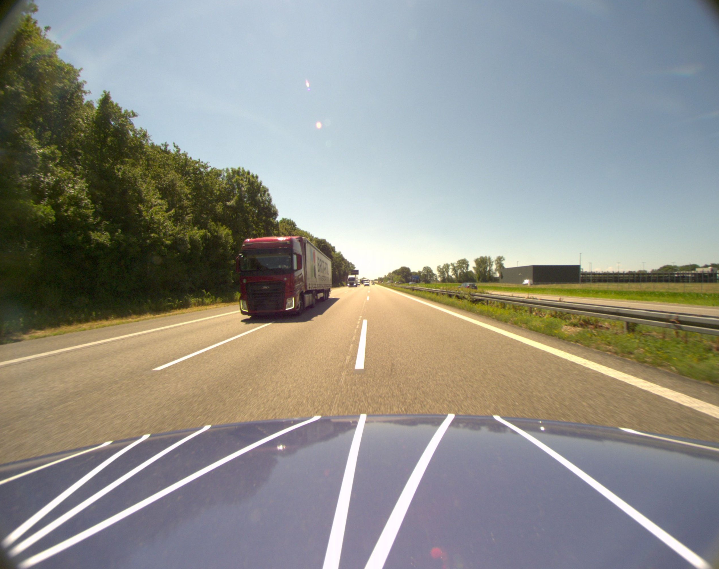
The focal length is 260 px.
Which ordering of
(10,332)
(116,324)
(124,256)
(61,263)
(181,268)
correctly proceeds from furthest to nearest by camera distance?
(181,268) > (124,256) > (61,263) > (116,324) > (10,332)

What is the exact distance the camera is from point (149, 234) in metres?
18.1

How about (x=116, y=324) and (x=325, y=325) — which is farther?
(x=116, y=324)

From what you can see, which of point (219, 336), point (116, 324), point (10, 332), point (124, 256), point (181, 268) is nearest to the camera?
point (219, 336)

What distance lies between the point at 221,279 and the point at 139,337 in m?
17.9

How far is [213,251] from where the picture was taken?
80.4 feet

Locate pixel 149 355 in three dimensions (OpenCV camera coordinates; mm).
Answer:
(-5182, 1745, 6483)

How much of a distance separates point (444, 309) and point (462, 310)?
95 cm

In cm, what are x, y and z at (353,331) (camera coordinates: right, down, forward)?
(-21, 158, 877)

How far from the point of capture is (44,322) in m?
10.8

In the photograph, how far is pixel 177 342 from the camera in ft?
25.5

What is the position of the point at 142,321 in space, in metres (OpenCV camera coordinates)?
(-10.60, 1.79, 12.83)

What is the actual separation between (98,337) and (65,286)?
7206mm

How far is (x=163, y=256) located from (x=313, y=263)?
41.6 ft

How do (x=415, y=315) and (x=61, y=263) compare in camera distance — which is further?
(x=61, y=263)

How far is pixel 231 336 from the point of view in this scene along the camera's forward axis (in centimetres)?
858

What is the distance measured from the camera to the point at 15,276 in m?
10.7

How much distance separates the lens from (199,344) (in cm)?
751

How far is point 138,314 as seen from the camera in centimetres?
1472

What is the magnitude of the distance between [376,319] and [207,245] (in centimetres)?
2178

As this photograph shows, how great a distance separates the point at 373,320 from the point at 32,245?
1551 cm

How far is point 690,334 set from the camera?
4914 mm

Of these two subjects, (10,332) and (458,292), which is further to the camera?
(458,292)
